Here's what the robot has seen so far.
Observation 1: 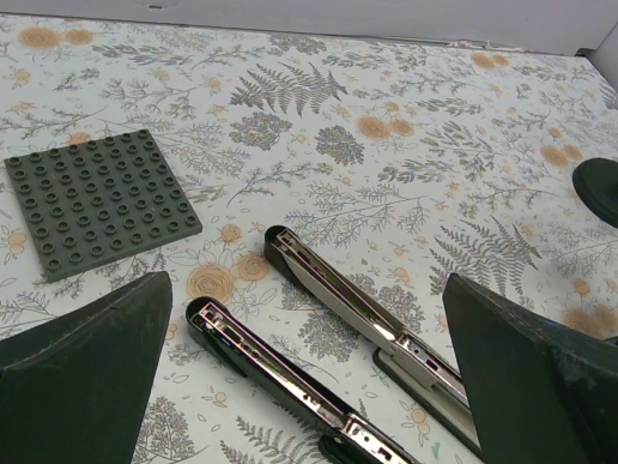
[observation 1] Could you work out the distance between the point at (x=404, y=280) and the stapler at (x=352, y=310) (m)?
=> 0.085m
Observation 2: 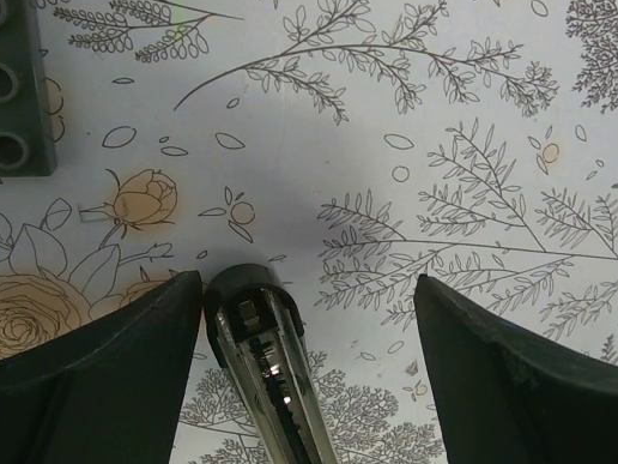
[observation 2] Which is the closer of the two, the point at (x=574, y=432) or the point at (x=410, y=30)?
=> The point at (x=574, y=432)
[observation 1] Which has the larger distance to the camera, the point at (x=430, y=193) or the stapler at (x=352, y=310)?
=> The point at (x=430, y=193)
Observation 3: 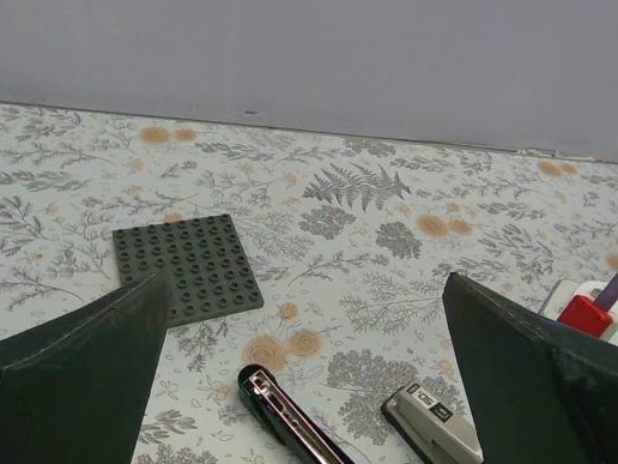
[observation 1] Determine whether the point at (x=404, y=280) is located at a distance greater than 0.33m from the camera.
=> Yes
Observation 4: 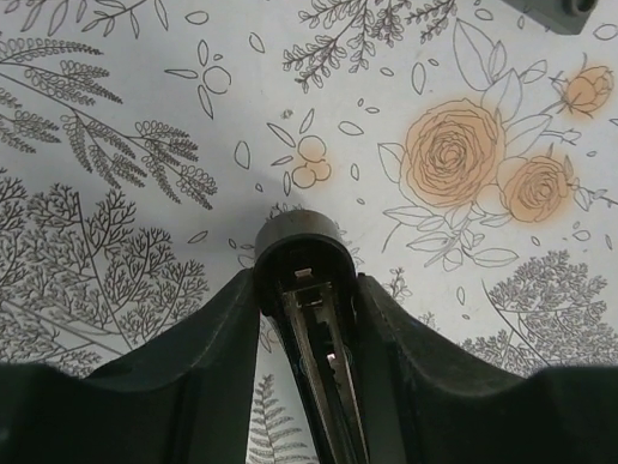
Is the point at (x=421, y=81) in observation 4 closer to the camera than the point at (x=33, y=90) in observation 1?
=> Yes
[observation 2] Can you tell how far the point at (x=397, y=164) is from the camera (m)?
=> 0.158m
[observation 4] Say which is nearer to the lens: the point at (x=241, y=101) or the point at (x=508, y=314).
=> The point at (x=241, y=101)
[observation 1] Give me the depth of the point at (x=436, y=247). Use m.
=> 0.478m
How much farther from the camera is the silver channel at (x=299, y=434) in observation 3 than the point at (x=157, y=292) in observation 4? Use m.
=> 0.201m
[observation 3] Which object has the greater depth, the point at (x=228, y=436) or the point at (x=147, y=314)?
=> The point at (x=228, y=436)
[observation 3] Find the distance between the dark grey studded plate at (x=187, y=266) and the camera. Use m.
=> 0.478m
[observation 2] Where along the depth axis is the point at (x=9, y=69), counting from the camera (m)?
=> 0.107m
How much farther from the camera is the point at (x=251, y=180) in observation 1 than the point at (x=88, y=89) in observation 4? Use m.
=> 0.334m
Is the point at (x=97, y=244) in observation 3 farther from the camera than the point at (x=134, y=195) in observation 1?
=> Yes
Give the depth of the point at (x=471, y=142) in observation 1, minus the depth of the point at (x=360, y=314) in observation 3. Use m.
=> 0.110m
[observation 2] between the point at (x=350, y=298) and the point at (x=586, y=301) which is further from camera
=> The point at (x=586, y=301)
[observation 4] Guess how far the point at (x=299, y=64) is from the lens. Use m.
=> 0.144m
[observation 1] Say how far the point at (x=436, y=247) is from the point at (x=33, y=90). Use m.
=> 0.435m
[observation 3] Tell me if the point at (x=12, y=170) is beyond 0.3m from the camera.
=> Yes
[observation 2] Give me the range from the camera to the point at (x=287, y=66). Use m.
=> 0.136m
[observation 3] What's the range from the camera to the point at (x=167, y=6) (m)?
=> 0.586m
